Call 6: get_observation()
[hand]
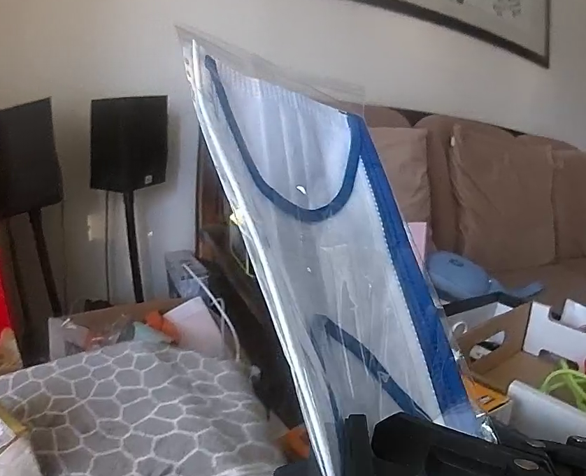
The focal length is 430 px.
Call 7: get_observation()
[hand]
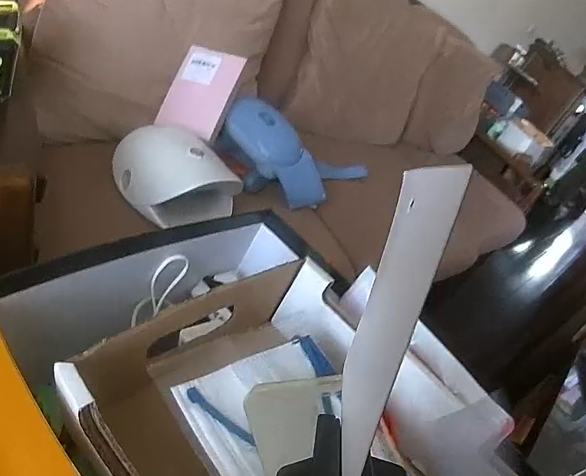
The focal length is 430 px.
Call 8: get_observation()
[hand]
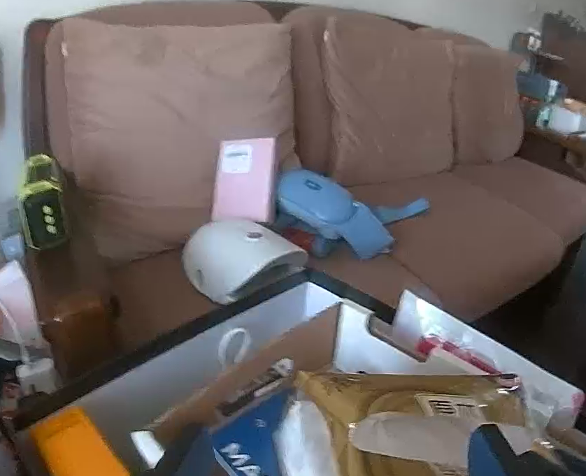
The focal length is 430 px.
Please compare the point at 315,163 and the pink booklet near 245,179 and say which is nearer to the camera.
pink booklet near 245,179

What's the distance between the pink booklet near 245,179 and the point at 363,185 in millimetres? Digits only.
469

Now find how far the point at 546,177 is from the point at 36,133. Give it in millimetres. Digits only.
1754

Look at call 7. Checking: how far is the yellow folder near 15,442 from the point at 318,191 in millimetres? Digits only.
731

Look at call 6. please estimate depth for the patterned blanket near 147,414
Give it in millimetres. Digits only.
338

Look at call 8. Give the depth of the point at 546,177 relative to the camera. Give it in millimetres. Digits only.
1545

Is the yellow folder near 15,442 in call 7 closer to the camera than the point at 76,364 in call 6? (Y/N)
Y

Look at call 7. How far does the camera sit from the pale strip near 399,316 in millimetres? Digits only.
91

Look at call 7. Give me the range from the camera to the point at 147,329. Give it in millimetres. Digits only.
205

